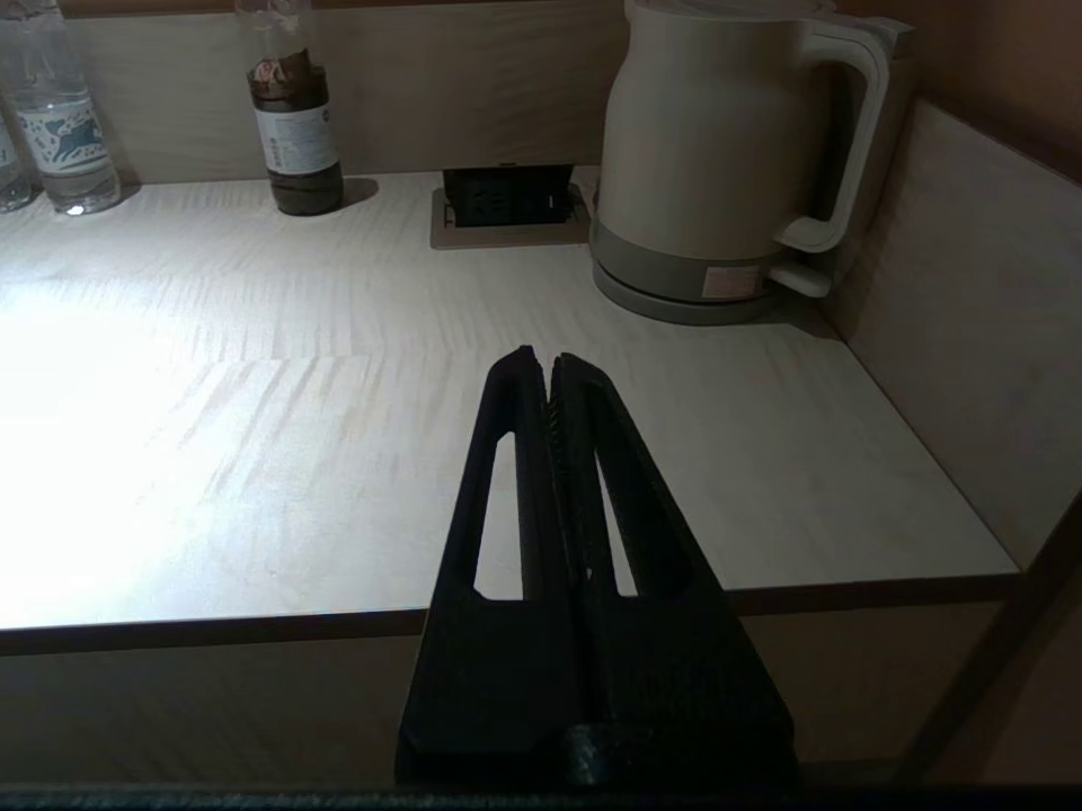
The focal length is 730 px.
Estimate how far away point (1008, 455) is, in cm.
33.8
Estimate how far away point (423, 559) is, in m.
0.345
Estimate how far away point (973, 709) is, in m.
0.384
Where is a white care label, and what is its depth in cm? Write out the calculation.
Location: (299, 150)
Edges: (263, 145), (332, 132)
Size in pixels = sqrt((332 - 263)^2 + (145 - 132)^2) = 70 px
Actual size ≈ 5.9 cm
Distance from the camera = focal length * actual size / size in pixels = 730 * 5.9 / 70 = 61.5 cm
